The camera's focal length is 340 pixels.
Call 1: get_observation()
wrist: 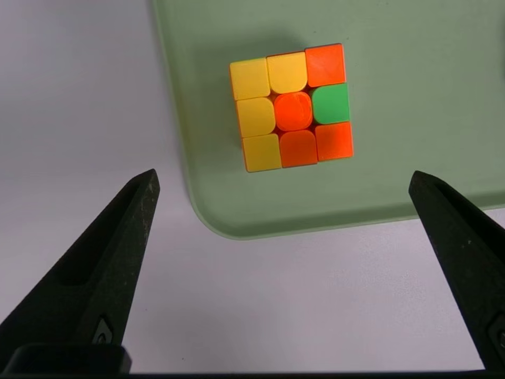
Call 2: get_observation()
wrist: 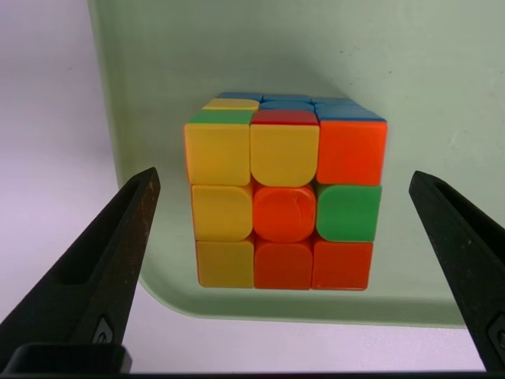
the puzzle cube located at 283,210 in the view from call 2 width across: 1.8 centimetres
